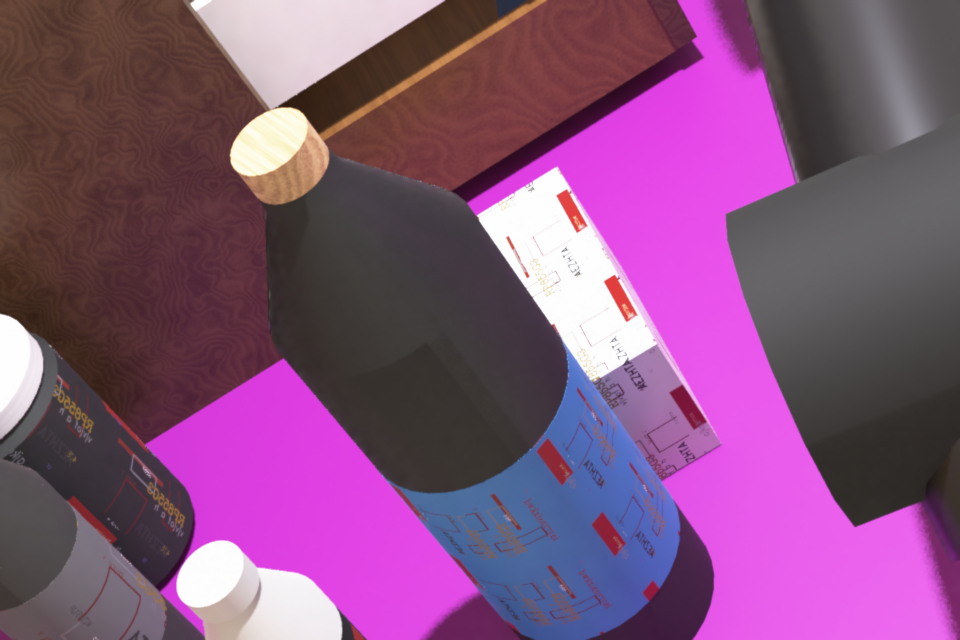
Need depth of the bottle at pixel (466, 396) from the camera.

867 mm

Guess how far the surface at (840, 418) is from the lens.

696 mm

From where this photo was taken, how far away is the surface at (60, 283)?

1144 mm

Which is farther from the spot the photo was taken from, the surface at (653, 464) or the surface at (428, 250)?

the surface at (653, 464)

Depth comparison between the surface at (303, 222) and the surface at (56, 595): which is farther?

the surface at (56, 595)

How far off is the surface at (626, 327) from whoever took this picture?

1020 mm

